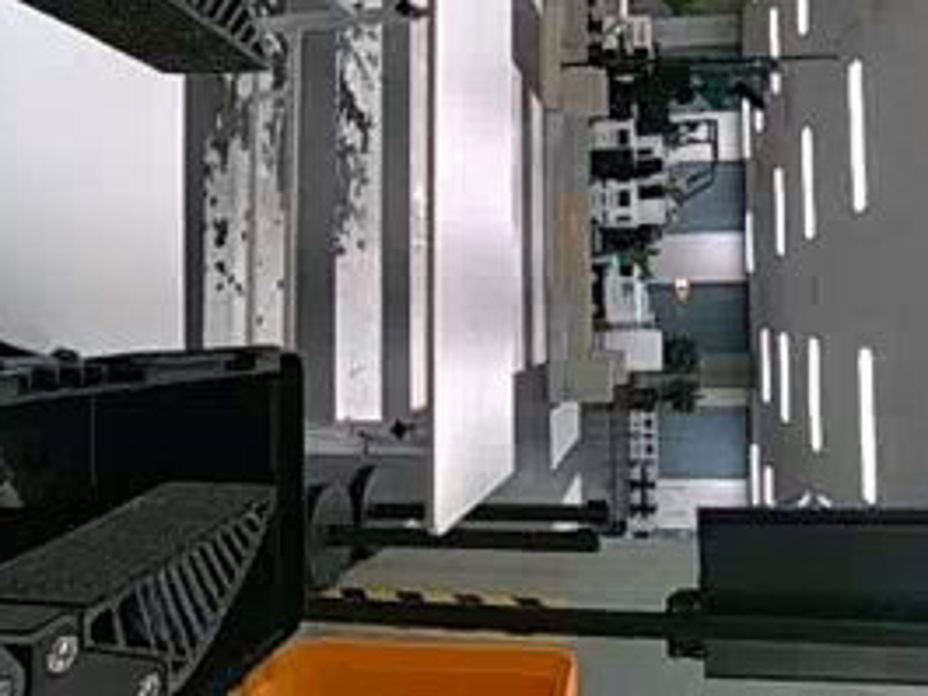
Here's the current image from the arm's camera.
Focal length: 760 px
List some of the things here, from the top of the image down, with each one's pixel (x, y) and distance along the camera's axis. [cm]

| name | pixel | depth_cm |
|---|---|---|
| green potted plant | [681, 351] | 1076.2 |
| green potted plant | [681, 396] | 1082.7 |

